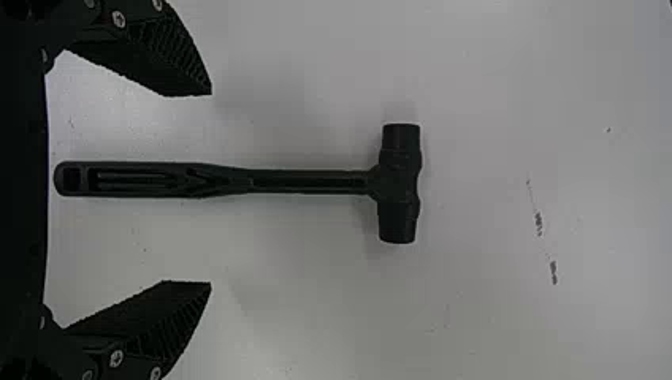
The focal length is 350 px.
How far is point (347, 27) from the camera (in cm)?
21.0
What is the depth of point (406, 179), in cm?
19.9
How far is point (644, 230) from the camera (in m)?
0.239
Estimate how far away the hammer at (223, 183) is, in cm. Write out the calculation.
Physical span ≈ 20.0 cm
Edges: (56, 183), (416, 183)
Span in the image = 416 - 56 = 360 px
Distance = focal length × physical span / span in the image = 350 × 20.0 / 360 = 19.4 cm
